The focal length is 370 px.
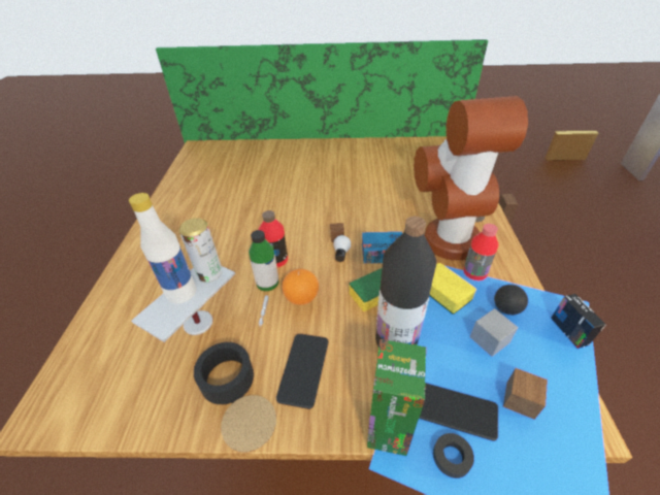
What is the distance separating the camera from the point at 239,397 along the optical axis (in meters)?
0.690

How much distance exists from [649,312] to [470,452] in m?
1.805

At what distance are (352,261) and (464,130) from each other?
40.2 cm

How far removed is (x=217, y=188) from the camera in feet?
3.977

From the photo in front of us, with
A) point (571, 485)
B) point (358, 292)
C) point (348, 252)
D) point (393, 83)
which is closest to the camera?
point (571, 485)

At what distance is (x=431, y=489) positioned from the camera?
57.8 centimetres

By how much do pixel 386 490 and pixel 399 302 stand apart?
1011mm

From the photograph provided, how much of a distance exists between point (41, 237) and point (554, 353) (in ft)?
9.195

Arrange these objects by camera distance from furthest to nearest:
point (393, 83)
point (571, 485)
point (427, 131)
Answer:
point (427, 131), point (393, 83), point (571, 485)

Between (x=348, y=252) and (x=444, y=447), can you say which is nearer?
(x=444, y=447)

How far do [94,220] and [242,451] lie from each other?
2399 mm

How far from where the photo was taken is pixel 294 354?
29.49 inches

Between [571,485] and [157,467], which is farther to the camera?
[157,467]

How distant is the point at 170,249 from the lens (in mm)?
658

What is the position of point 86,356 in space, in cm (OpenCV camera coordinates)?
(-50.1, 22.3, 76.8)

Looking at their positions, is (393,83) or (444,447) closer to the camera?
(444,447)

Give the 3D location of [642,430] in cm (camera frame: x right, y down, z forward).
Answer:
(119.2, 69.7, 142.4)

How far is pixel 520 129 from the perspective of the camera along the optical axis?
0.716 m

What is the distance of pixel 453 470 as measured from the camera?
22.81 inches

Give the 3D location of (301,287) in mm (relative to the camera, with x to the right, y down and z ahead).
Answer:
(-61, 85, 802)

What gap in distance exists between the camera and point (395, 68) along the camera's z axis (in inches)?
49.94

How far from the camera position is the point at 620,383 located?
5.132ft

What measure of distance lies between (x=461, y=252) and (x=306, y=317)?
411 mm
